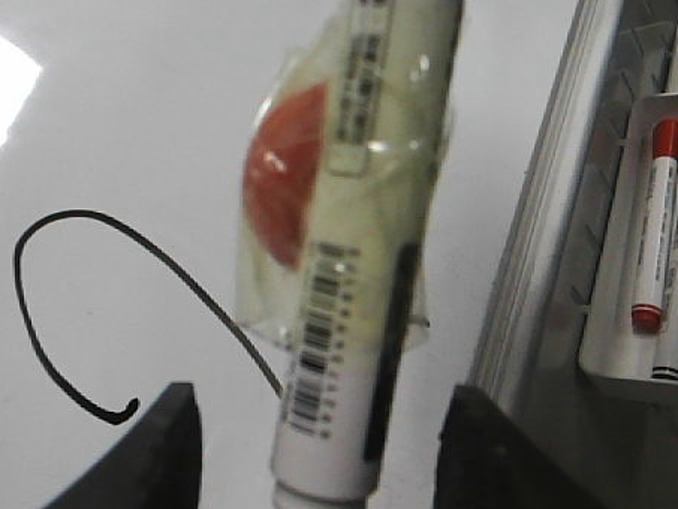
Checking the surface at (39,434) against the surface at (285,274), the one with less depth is the surface at (285,274).
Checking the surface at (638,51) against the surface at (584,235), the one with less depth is the surface at (584,235).
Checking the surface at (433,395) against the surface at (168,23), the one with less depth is the surface at (433,395).
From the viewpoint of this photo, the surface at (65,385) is 8.7 inches away.
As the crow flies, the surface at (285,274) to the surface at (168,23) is 8.1 inches.
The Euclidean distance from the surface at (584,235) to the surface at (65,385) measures 11.8 inches.
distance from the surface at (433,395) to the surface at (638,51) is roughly 14.7 inches
